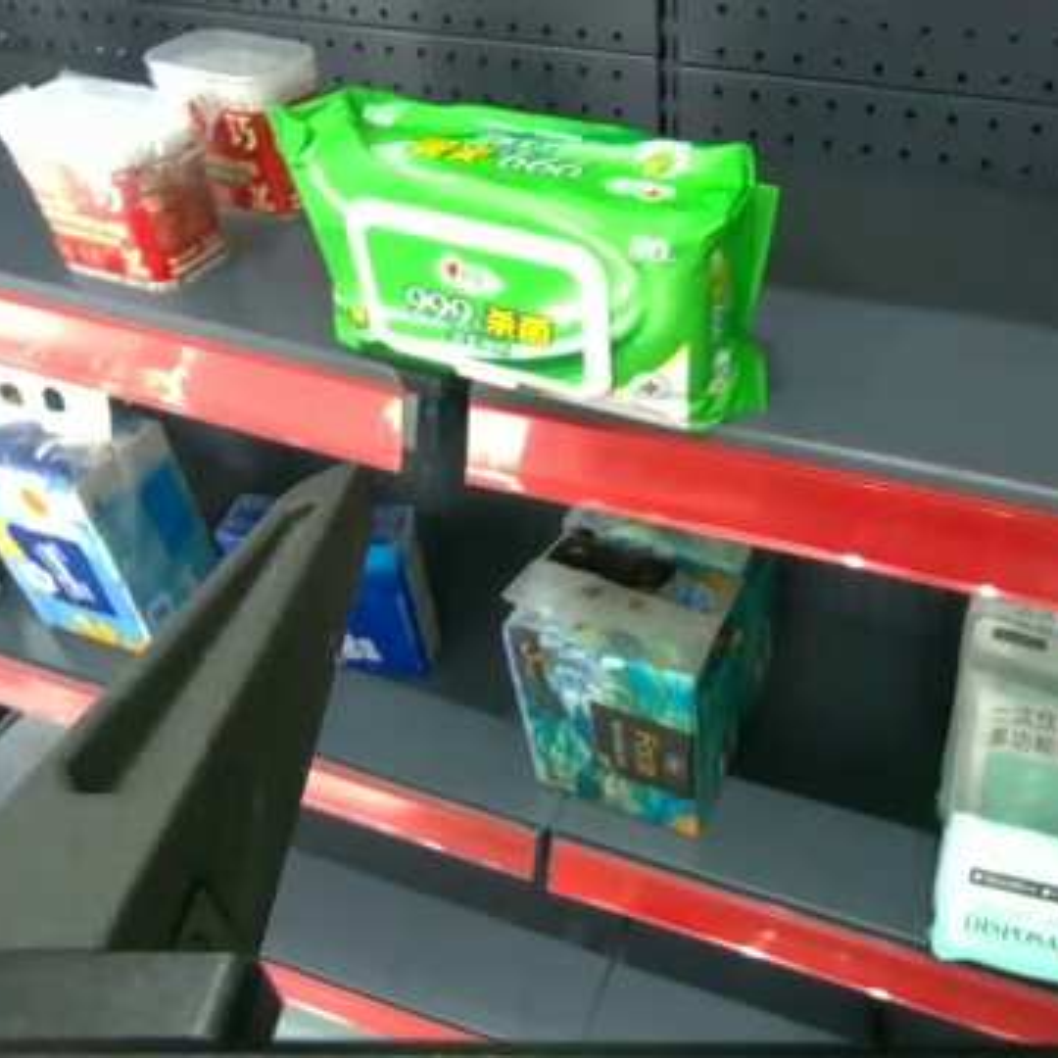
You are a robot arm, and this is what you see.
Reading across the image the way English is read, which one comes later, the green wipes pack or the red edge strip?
the red edge strip
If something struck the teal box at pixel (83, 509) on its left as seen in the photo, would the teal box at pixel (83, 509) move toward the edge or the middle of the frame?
the middle
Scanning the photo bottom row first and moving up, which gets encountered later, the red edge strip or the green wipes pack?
the green wipes pack
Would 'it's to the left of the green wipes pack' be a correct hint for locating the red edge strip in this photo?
no
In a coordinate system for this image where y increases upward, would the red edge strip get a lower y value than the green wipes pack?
yes
